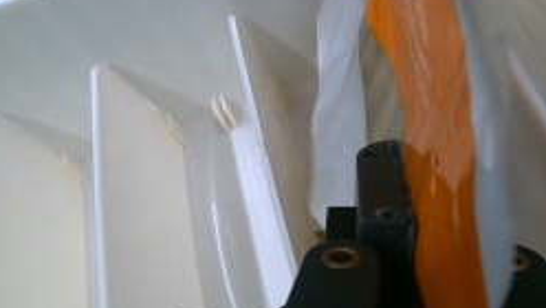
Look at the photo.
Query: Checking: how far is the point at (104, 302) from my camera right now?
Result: 14.0 cm from the camera.
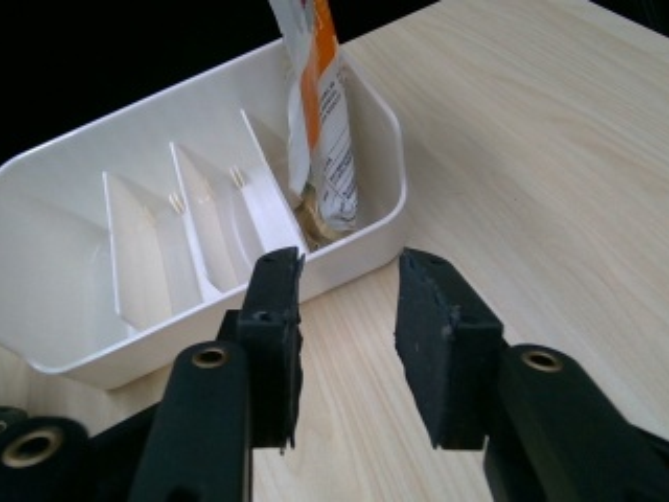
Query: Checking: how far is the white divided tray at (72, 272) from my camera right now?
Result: 31.0 cm from the camera.
